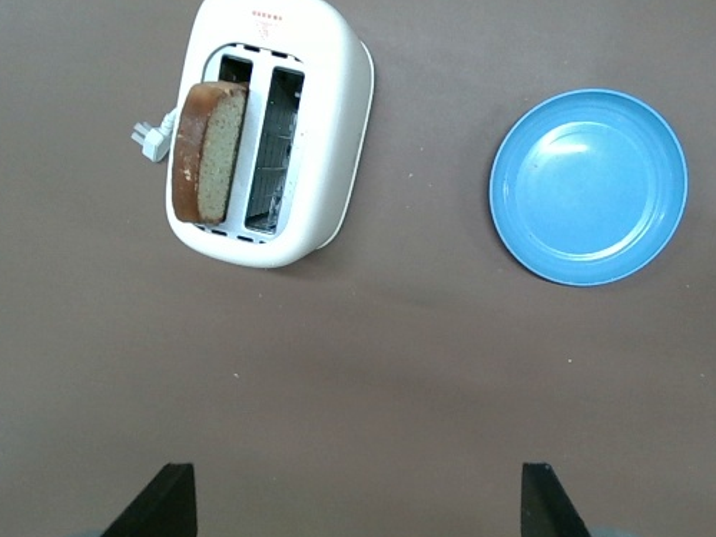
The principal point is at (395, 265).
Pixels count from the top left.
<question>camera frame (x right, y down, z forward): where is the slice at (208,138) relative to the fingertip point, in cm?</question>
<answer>-11.8, -14.9, 21.5</answer>
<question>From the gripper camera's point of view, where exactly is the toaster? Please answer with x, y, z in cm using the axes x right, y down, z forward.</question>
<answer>-9.6, -17.3, 41.7</answer>
